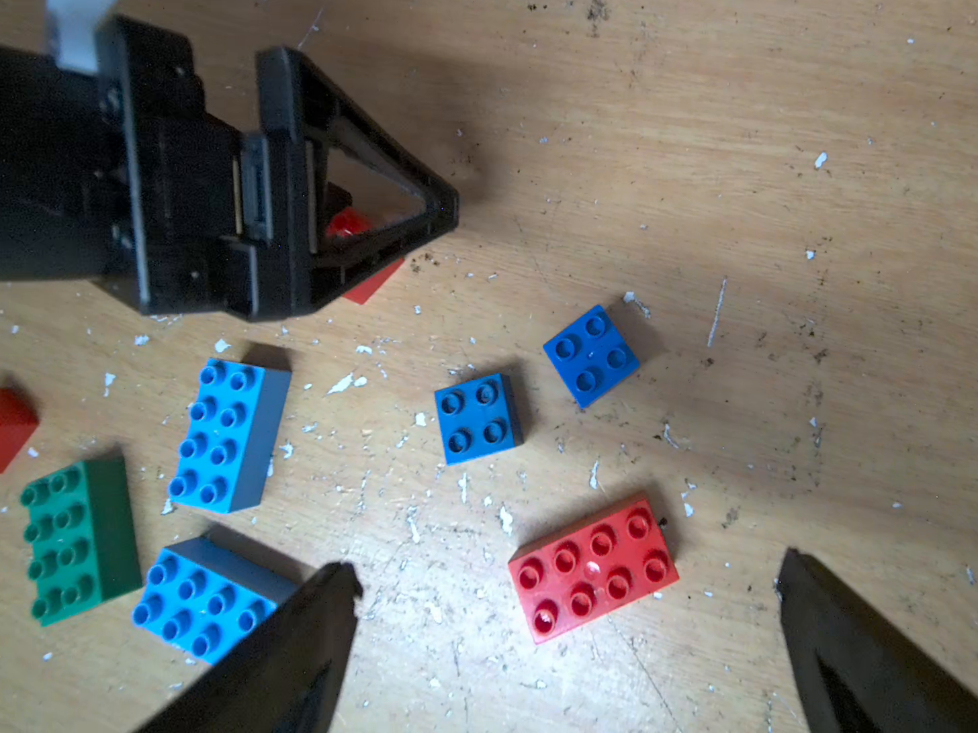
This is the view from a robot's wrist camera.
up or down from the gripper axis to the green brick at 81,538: down
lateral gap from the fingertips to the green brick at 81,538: 8.8 inches to the left
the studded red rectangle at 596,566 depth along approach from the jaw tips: 2.3 inches
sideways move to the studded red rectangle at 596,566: 0.6 inches to the right
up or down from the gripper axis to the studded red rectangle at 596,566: down
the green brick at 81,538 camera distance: 8.3 inches
